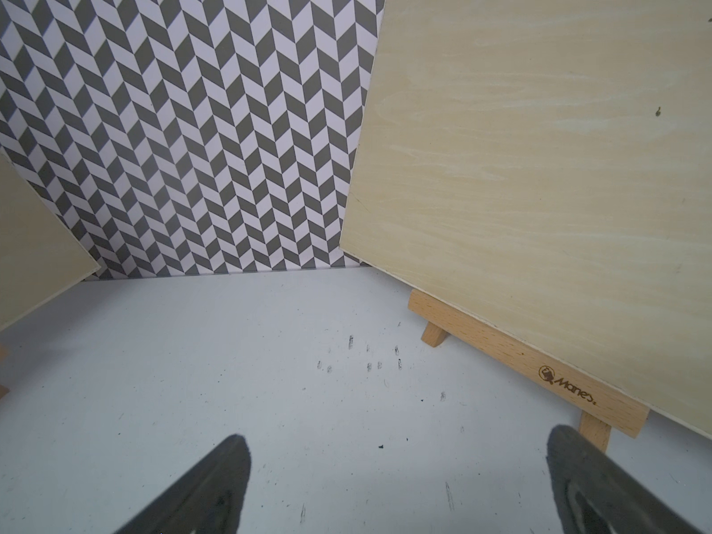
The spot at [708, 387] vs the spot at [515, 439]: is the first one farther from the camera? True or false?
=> false
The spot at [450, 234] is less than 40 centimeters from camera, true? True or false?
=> true
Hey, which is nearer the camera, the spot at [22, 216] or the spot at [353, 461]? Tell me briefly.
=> The closer one is the spot at [353, 461].
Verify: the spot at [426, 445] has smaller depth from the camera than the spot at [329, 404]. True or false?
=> true
